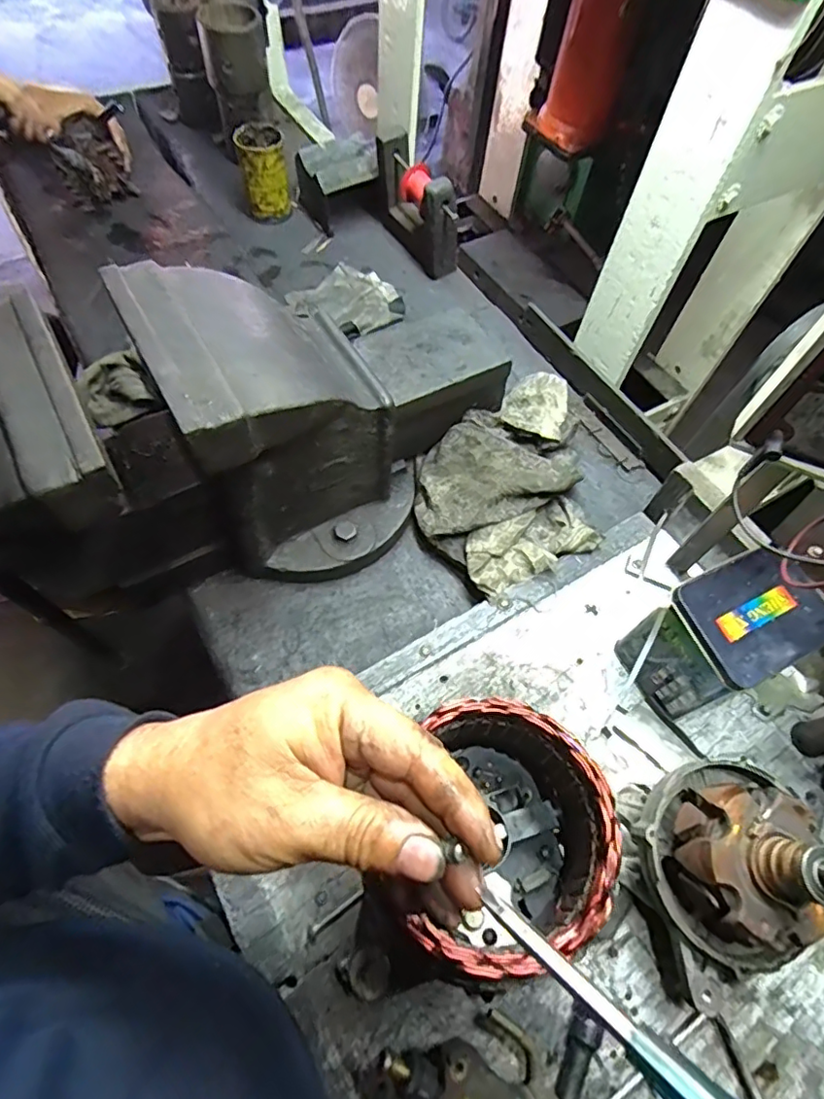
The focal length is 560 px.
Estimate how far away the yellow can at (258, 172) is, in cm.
89.9
